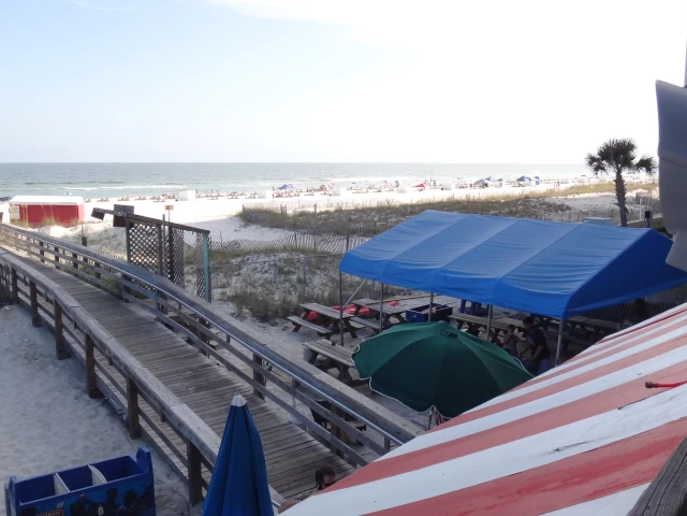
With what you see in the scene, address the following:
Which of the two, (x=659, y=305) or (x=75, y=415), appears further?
(x=659, y=305)

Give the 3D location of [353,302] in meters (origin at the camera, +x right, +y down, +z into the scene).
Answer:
(0.23, 1.02, 14.35)

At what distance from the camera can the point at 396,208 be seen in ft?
124

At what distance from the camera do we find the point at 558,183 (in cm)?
7901

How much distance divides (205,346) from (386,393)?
2.62m

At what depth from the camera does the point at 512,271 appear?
9.57m

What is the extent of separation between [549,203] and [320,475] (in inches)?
1441

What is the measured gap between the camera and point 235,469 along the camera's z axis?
15.6 feet

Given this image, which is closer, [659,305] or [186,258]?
[659,305]

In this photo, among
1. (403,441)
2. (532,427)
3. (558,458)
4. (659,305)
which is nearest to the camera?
(558,458)

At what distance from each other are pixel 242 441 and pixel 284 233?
23.8 m

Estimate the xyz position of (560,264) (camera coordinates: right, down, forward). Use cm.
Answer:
(331, 11, 954)

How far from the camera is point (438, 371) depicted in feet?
22.6

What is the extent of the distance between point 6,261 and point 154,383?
27.5 feet

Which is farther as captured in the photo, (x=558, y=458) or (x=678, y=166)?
(x=558, y=458)

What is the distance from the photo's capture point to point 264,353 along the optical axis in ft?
22.4

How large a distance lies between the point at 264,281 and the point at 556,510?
15.7m

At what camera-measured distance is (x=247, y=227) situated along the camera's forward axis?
31.5 m

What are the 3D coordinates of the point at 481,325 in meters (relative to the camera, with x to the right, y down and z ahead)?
(2.65, 1.29, 12.03)

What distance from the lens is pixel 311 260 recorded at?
1951 cm

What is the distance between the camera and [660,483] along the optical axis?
1215 mm

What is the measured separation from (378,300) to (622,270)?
6467mm

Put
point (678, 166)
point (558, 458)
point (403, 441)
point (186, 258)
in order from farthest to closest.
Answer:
point (186, 258)
point (403, 441)
point (558, 458)
point (678, 166)
